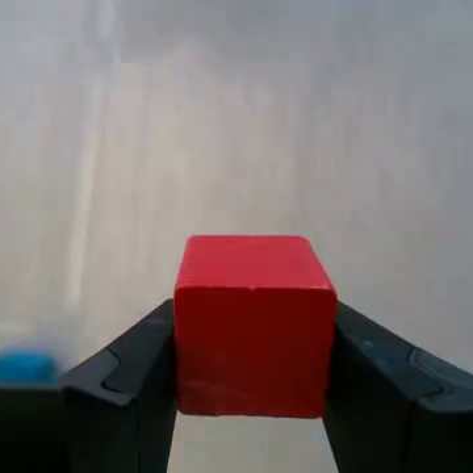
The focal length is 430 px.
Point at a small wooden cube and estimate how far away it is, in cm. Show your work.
Pixel: (255, 326)
Endpoints: (175, 327), (334, 327)
Apparent size = 334 − 175 = 159 px
True size ≈ 2.9 cm
Distance from the camera = focal length × true size / apparent size = 430 × 2.9 / 159 = 7.8 cm
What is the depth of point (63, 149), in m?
0.234
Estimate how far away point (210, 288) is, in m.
0.078
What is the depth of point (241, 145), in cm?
22.9
